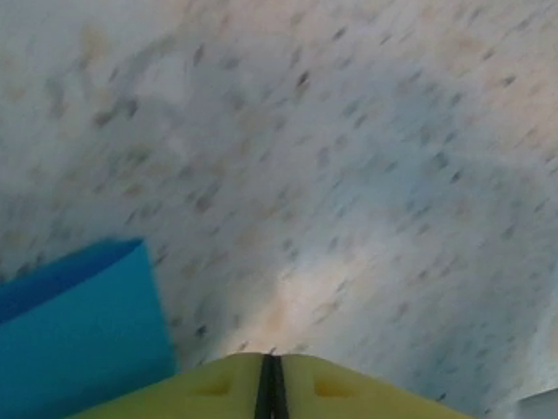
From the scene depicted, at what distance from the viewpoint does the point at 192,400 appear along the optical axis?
76mm

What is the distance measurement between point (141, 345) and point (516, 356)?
0.126 metres

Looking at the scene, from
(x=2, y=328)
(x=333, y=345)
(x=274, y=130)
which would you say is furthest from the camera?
(x=333, y=345)

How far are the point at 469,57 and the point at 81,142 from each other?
0.086m

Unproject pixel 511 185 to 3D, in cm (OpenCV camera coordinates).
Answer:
(5.7, -0.6, 15.5)

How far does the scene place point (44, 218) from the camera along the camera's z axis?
0.077m

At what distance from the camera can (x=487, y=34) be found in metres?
0.132

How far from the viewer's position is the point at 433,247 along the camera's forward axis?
0.138 metres

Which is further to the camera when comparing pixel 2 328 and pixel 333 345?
pixel 333 345

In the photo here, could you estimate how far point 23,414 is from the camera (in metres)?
0.080

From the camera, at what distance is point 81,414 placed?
7.2 centimetres

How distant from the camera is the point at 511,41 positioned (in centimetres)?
13.9

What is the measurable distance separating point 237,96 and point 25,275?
0.038m

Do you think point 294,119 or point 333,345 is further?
point 333,345

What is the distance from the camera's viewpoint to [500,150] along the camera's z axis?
147 mm

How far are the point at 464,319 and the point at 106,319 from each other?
0.322 feet

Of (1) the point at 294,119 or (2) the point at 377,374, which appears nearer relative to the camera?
(1) the point at 294,119

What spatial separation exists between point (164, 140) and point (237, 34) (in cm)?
1.9

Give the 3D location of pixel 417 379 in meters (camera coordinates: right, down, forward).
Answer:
(0.031, 0.038, 0.147)

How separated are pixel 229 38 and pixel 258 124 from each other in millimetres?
14

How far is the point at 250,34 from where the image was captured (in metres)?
0.090

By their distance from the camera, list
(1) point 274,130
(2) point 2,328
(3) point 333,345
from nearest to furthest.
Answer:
(2) point 2,328
(1) point 274,130
(3) point 333,345

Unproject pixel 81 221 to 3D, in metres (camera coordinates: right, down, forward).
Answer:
(-0.025, 0.001, 0.080)
